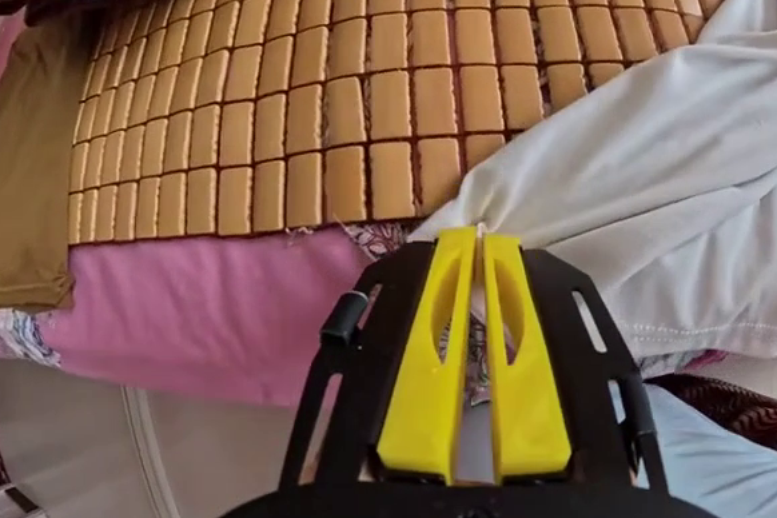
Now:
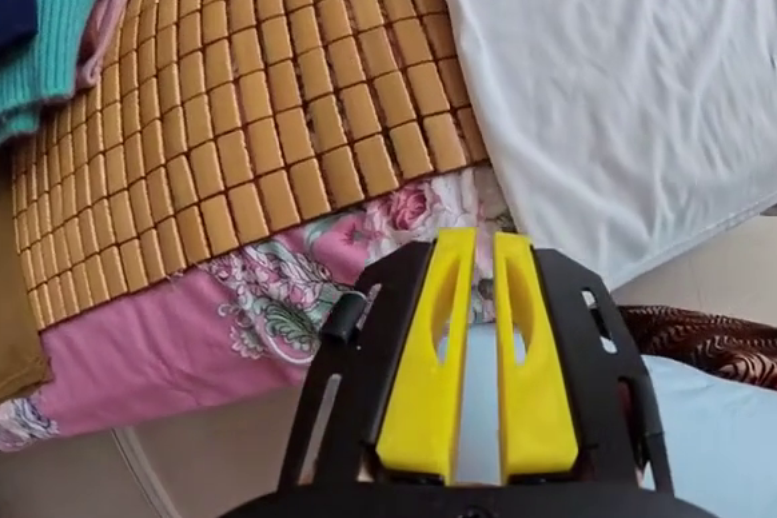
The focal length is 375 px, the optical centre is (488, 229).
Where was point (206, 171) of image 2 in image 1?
[387, 105]
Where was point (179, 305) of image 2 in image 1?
[291, 272]
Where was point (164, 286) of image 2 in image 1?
[275, 241]
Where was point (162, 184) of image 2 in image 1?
[311, 106]
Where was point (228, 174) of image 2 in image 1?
[422, 117]
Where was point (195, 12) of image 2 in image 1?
out of view
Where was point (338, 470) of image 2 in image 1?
on the gripper
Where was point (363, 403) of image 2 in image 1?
on the gripper
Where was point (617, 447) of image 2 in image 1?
on the gripper
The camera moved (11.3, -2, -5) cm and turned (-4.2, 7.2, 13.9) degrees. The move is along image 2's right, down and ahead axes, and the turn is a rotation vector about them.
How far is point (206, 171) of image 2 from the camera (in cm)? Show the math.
In image 1: (387, 105)
Lens distortion: too large to triangulate
Estimated depth ≈ 22.5 cm
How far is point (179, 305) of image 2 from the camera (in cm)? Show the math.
In image 1: (291, 272)
Lens distortion: too large to triangulate
Estimated depth ≈ 22.5 cm
